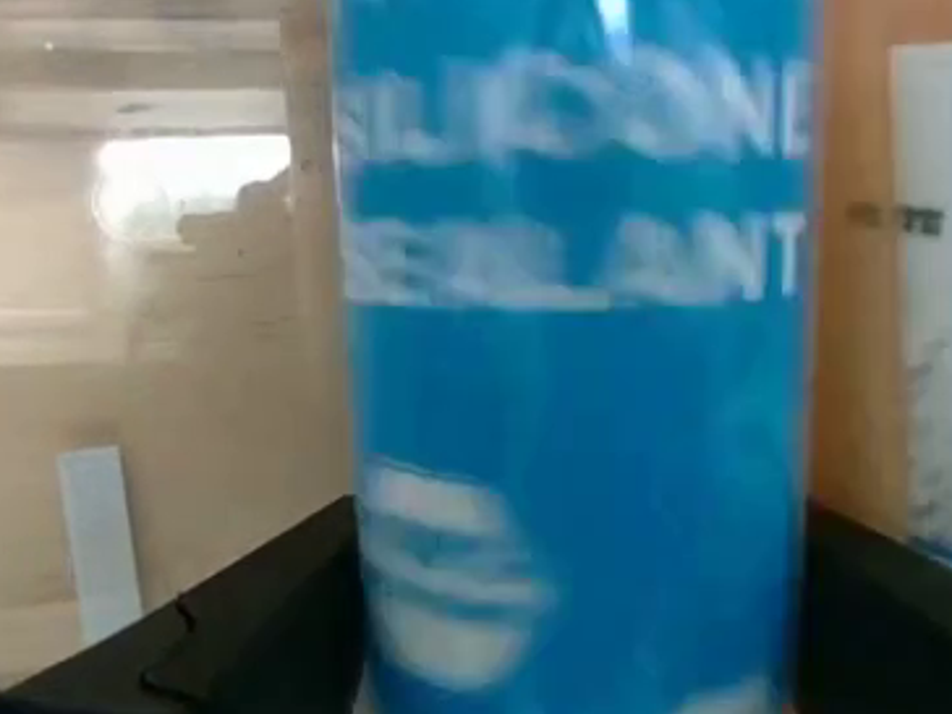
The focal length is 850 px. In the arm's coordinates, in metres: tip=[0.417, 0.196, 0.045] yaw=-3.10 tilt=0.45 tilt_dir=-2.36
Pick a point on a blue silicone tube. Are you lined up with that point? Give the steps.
Blue silicone tube: at (566, 380)
Going straight down, the gripper lands at: (574, 533)
Error right in the picture: about -0.016 m
Error up in the picture: about 0.022 m
Picture right, in the arm's axes = (cos(yaw), sin(yaw)) = (cos(-3.10), sin(-3.10)) = (-0.999, -0.042)
Picture up, in the arm's axes = (-sin(yaw), cos(yaw)) = (0.042, -0.999)
Move = error right * picture right + error up * picture up = -0.016 * (-0.999, -0.042) + 0.022 * (0.042, -0.999) = (0.017, -0.021) m
Target = tip + move = (0.417, 0.196) + (0.017, -0.021) = (0.434, 0.175) m
Length of the move = sqrt(0.017^2 + (-0.021)^2) = 0.027 m
Lined up (within 0.02 m)? 0.027 >= 0.02, so no
